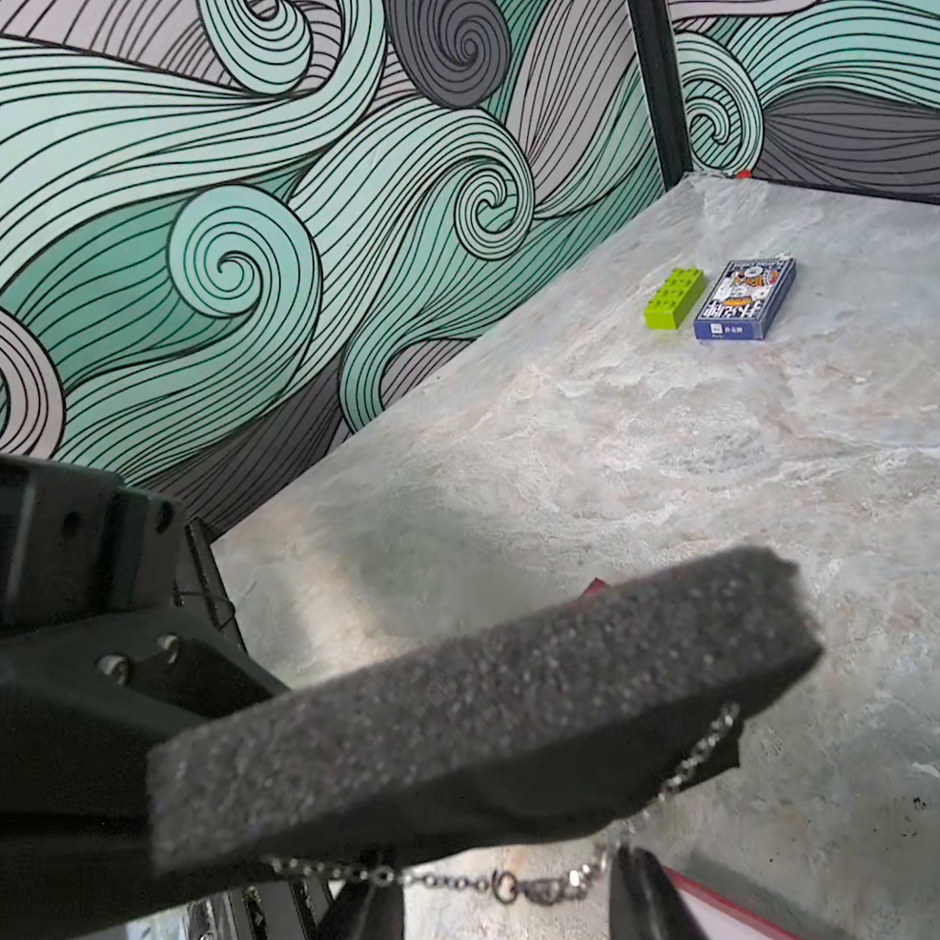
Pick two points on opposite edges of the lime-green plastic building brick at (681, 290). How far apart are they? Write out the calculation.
True span ≈ 7.4 cm
Opposite edges: (654, 328), (697, 269)
Span in the image = √((697 − 654)² + (328 − 269)²) = 73 px
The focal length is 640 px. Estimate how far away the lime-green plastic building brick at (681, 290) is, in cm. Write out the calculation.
Depth = focal length × true span ÷ span in the image = 640 × 7.4 ÷ 73 = 64.9 cm
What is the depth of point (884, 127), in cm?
61.4
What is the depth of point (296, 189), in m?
0.64
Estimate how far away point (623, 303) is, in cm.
67.0
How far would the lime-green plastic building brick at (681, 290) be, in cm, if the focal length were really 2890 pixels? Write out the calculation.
Depth = focal length × true span ÷ span in the image = 2890 × 7.4 ÷ 73 = 293.0 cm
